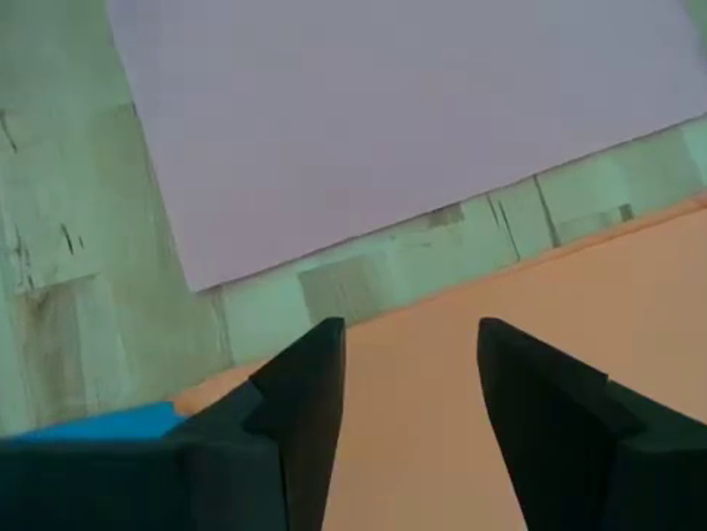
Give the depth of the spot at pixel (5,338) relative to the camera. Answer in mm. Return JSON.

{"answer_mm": 224}

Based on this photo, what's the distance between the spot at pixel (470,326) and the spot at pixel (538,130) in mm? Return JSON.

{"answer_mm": 110}

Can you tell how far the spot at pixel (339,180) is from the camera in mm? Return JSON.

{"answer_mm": 239}

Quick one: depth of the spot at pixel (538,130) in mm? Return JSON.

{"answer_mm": 246}

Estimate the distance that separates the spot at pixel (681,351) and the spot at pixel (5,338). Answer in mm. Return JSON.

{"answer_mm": 319}

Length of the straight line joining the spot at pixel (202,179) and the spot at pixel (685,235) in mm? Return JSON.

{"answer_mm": 245}

